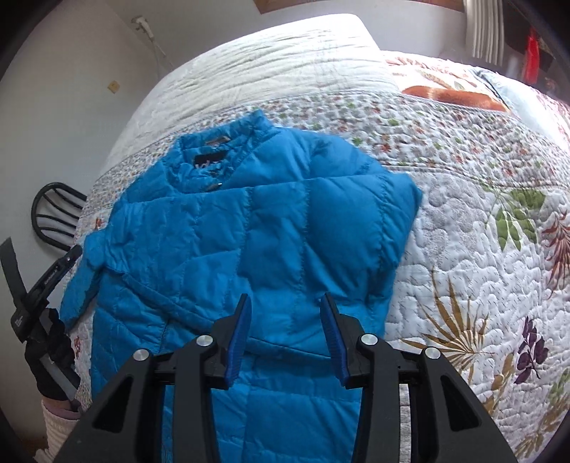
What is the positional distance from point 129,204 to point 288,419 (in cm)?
39.2

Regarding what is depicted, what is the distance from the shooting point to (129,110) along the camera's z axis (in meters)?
1.065

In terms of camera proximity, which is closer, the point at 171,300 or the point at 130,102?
the point at 171,300

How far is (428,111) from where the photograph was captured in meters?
0.219

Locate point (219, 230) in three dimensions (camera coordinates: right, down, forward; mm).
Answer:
(-66, -12, 215)

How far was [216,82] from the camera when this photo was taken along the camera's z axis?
436mm

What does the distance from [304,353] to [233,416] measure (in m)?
0.093

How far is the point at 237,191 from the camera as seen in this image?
226 mm

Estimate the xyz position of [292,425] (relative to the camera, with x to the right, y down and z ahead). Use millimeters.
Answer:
(6, 148, 131)

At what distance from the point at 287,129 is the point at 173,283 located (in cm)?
22.8

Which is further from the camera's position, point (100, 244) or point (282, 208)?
point (100, 244)

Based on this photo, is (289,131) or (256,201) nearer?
(256,201)

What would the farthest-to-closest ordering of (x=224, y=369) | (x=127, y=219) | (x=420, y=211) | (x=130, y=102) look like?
(x=130, y=102), (x=127, y=219), (x=420, y=211), (x=224, y=369)

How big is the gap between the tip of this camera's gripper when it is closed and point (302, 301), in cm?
4.2

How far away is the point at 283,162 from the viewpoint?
22.5 cm

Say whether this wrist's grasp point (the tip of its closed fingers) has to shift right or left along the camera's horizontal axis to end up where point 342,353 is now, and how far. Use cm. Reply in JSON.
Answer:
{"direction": "right", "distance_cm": 2.0}

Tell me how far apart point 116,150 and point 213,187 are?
0.684m

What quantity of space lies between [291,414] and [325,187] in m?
0.192

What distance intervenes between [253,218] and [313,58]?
402mm

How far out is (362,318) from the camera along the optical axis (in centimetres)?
14.5

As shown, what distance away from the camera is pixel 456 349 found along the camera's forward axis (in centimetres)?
12.6

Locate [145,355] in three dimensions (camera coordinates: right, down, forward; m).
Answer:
(-0.052, 0.042, 0.061)

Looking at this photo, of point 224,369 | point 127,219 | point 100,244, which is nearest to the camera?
point 224,369

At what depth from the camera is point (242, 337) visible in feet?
0.295

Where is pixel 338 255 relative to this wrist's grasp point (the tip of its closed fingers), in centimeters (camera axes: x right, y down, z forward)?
(3.8, -2.7, 2.9)

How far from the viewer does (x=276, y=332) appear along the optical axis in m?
0.165

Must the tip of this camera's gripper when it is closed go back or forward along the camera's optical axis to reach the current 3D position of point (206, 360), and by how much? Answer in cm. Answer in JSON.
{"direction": "back", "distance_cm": 6.2}
